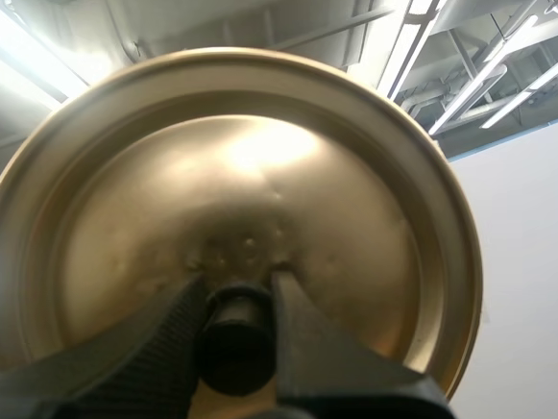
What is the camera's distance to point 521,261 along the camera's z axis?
488 mm

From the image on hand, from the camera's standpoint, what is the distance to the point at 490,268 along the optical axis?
0.489 metres

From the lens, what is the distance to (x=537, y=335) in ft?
1.544

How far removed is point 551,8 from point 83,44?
3.187 meters

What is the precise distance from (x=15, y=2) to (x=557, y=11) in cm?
343.4

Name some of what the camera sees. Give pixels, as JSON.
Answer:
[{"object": "lid", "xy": [228, 186]}]

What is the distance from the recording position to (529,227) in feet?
1.624

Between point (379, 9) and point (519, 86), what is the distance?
3.729m

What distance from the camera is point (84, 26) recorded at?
1.768m

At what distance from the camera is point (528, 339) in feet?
1.544

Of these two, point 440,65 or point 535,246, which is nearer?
point 535,246

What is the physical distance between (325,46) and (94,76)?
1.336 meters

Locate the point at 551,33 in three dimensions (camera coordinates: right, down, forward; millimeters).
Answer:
(2867, -1856, 3824)

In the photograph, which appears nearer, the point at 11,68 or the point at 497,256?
the point at 497,256

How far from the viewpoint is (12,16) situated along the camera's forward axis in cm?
139.8

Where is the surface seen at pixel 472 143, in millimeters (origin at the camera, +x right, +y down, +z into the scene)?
(2710, -927, 5169)

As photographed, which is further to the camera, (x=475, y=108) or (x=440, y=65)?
(x=475, y=108)

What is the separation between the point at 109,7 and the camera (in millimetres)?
1686
